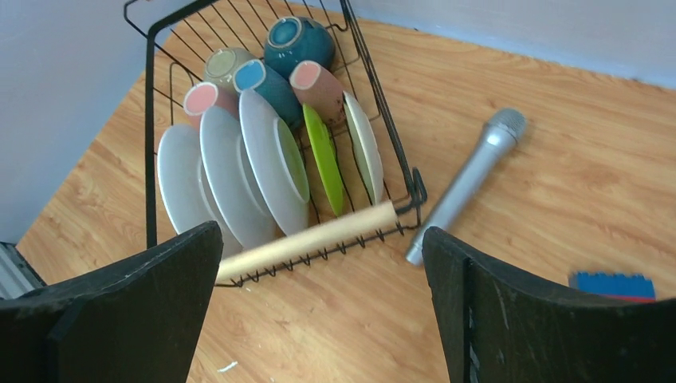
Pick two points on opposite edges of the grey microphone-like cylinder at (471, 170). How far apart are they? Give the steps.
Real span ≈ 22.4 cm
Endpoints: (406, 252), (518, 112)
Apparent span = √((518 - 406)² + (252 - 112)²) = 179 px
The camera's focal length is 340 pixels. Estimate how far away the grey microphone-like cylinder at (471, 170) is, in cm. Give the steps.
Depth = focal length · real span / apparent span = 340 · 22.4 / 179 = 42.5 cm
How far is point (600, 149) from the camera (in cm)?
42.1
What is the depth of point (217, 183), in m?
0.357
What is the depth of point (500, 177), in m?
0.446
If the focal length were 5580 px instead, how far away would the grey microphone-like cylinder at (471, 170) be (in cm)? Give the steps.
Depth = focal length · real span / apparent span = 5580 · 22.4 / 179 = 698.3 cm
